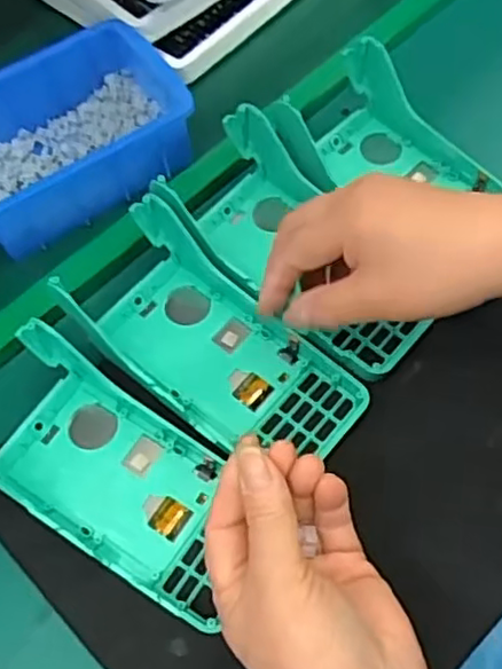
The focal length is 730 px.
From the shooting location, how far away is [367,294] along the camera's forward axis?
332 mm

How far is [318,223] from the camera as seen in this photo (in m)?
0.34

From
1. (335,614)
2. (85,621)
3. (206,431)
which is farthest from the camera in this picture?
(206,431)

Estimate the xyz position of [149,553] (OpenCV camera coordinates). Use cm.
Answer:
(-5.1, 11.1, 37.0)

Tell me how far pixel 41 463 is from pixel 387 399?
191 mm

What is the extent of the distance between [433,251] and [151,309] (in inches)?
7.14

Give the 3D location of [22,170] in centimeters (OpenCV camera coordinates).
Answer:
(-14.3, -10.3, 47.2)

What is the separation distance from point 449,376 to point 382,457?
0.06 metres

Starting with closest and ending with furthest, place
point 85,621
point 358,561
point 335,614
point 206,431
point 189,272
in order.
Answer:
point 335,614
point 358,561
point 85,621
point 206,431
point 189,272

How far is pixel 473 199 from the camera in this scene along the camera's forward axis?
12.96 inches

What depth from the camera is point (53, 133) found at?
49.5 centimetres

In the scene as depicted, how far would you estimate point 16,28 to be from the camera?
0.60 metres

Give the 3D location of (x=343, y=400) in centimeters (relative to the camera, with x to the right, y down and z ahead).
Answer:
(5.2, 3.7, 40.6)

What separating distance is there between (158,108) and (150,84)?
0.02 metres

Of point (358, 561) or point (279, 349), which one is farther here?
point (279, 349)

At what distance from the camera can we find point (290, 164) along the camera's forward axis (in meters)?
0.46

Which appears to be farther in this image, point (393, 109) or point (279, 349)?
point (393, 109)

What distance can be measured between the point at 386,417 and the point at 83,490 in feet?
0.55

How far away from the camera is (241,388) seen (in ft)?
1.35

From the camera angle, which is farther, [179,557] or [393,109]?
[393,109]

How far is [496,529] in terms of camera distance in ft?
1.23

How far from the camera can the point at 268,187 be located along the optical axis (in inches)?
18.63

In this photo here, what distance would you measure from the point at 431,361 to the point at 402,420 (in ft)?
0.13
